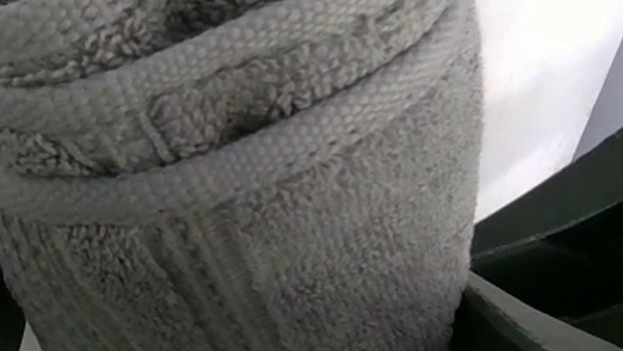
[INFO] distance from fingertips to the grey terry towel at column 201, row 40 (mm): 82
